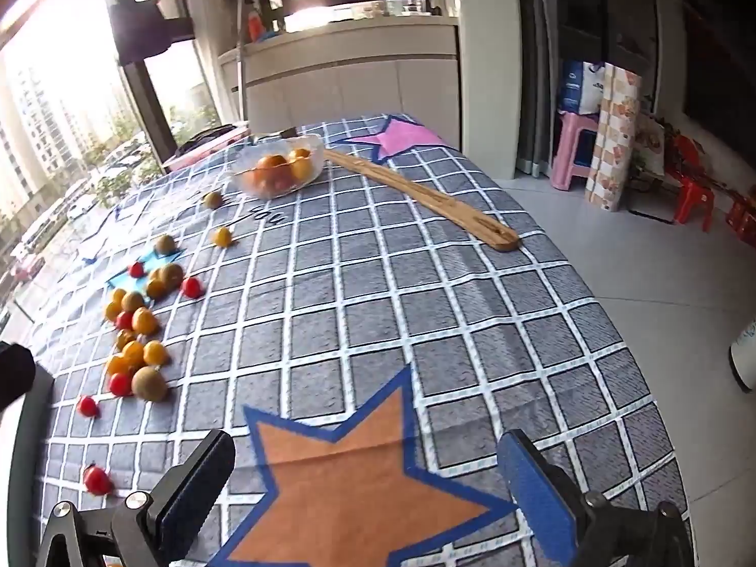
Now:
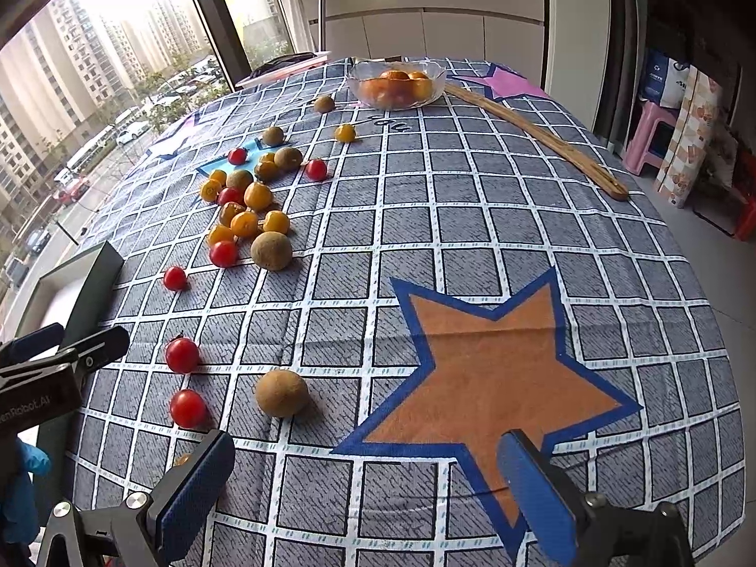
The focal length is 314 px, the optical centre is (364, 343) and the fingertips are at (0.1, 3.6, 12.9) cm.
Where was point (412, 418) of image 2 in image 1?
[262, 541]
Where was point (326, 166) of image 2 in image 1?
[201, 280]
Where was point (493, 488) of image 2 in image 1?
out of view
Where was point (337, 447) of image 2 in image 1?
[209, 562]
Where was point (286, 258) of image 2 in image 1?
[161, 391]
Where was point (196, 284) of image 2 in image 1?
[104, 410]
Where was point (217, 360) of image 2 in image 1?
[122, 485]
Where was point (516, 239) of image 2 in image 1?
[368, 340]
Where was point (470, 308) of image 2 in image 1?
[311, 432]
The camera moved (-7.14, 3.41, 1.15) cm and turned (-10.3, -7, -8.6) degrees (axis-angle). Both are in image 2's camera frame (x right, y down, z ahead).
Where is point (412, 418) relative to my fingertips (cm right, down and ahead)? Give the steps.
Same point in image 1: (262, 541)
Lens distortion: too large to triangulate
Depth ≈ 14.5 cm
Right of the camera ≈ 2.3 cm
Down from the camera ≈ 3.6 cm
From the fingertips = (right, down, depth) - fingertips = (2.3, 3.6, 14.5) - (0.1, 3.6, 12.9) = (2.2, 0.0, 1.6) cm
Between the fingers? no
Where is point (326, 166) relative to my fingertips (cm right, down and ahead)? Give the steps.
Same point in image 1: (201, 280)
Lens distortion: too large to triangulate
Depth ≈ 23.6 cm
Right of the camera ≈ -3.3 cm
Down from the camera ≈ -15.2 cm
From the fingertips = (right, down, depth) - fingertips = (-3.3, -15.2, 23.6) - (0.1, 3.6, 12.9) = (-3.4, -18.8, 10.7) cm
Between the fingers? no
